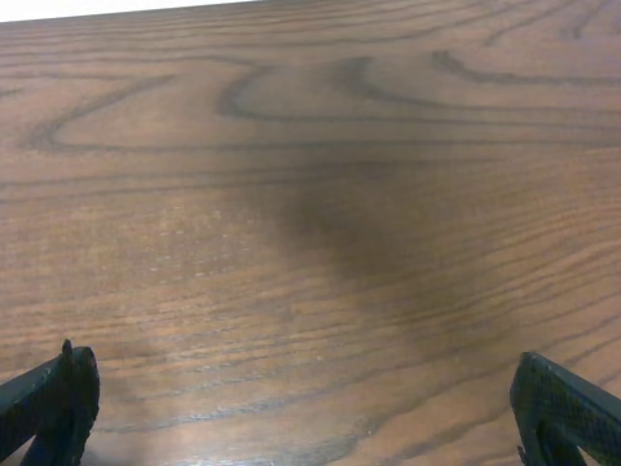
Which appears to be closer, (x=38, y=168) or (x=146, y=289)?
(x=146, y=289)

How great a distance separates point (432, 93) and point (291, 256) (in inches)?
6.51

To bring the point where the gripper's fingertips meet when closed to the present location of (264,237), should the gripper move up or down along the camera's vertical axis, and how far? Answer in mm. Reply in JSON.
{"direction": "up", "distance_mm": 31}

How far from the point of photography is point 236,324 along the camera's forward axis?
26.4 cm

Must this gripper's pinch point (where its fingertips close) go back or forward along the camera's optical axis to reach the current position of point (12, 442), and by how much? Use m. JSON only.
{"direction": "back", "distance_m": 0.027}

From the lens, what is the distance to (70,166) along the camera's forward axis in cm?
29.0

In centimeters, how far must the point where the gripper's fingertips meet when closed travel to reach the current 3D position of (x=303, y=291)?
17.6

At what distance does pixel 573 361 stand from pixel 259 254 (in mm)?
211

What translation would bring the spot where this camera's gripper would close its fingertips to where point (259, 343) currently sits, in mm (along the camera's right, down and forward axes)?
(-30, 34, 166)

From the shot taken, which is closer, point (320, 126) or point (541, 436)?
point (541, 436)

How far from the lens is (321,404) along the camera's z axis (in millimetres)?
252

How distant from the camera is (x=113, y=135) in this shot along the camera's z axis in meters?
0.298

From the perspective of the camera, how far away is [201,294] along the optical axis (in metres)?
0.268

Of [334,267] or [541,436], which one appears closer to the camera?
[541,436]

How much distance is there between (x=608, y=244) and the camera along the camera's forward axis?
28.8 centimetres

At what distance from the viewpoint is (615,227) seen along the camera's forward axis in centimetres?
29.2

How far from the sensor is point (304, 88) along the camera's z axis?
0.315m

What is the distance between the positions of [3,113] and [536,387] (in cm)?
36.5

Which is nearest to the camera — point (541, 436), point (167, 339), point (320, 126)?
point (541, 436)

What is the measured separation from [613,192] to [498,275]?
4.34 inches

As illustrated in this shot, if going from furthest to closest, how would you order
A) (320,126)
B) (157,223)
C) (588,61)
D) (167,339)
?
(588,61), (320,126), (157,223), (167,339)

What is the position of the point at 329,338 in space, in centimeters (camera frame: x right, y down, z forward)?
(1.2, 6.6, 26.3)

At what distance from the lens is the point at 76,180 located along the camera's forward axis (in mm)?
287

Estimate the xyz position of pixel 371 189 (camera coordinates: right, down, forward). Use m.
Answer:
(0.043, -0.030, 0.294)

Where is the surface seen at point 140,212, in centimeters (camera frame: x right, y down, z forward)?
(-11.6, -1.4, 28.3)

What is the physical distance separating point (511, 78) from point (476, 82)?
28 mm
